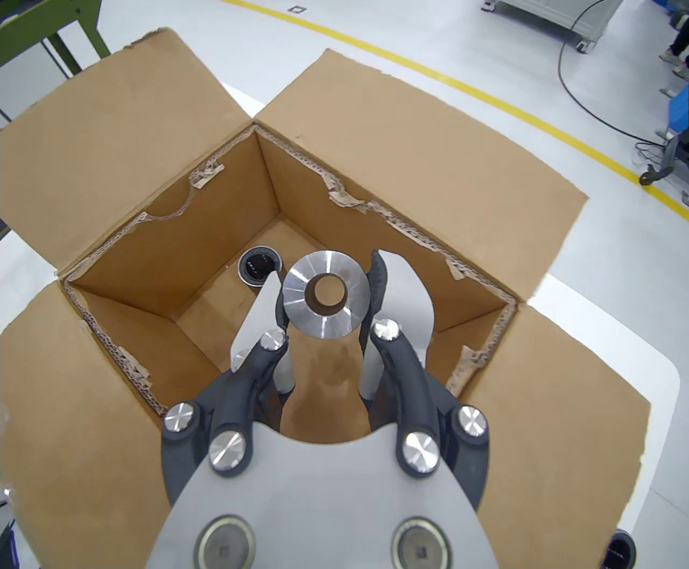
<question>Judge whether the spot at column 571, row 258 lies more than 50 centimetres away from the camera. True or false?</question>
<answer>True.</answer>
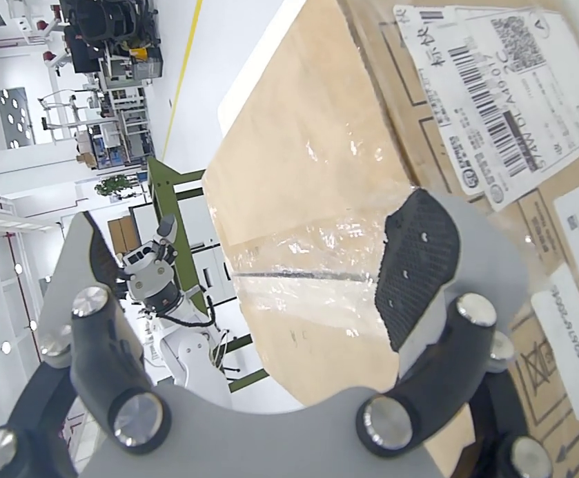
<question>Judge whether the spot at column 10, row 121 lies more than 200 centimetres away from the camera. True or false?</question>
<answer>True.</answer>
